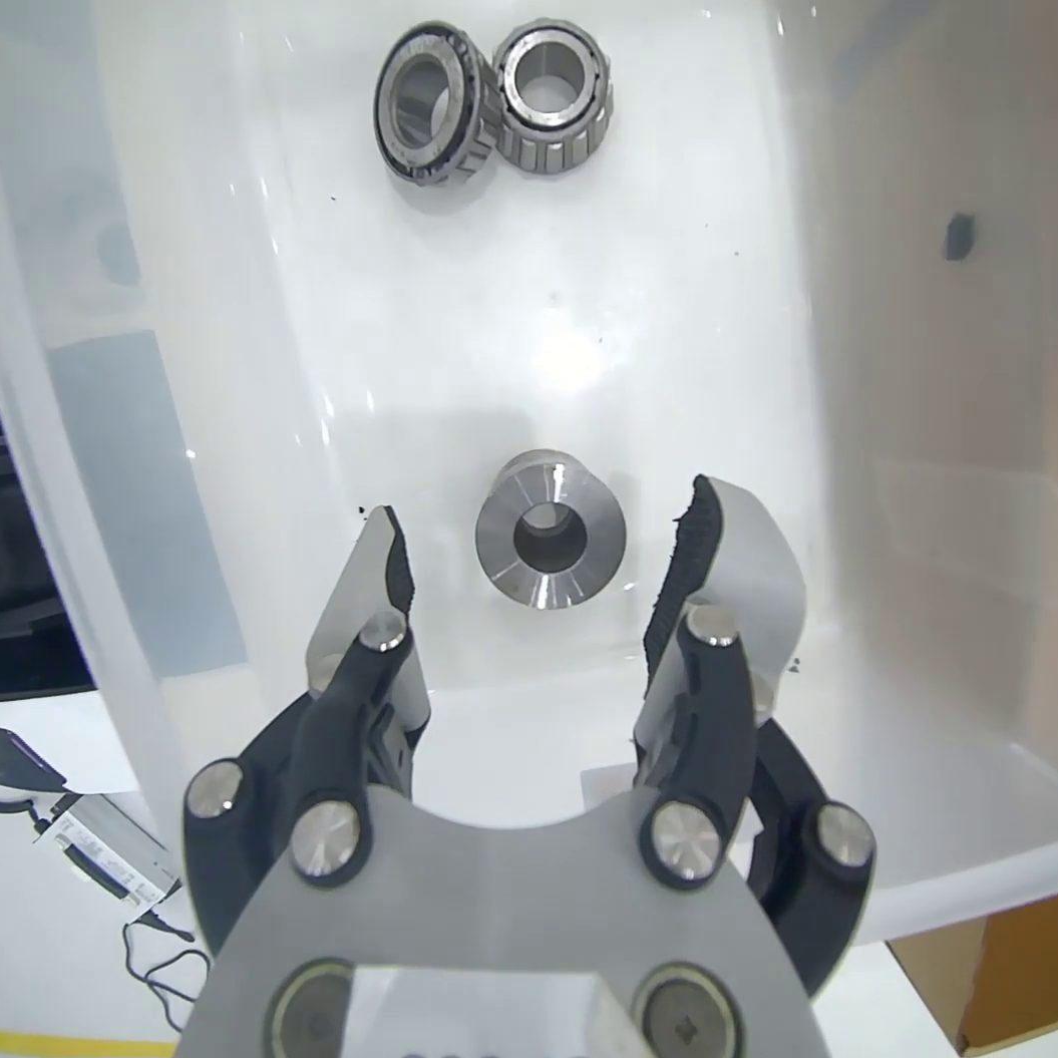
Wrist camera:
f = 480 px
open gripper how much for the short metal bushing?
roughly 3.8 centimeters
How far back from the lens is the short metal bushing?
roughly 12.2 centimeters
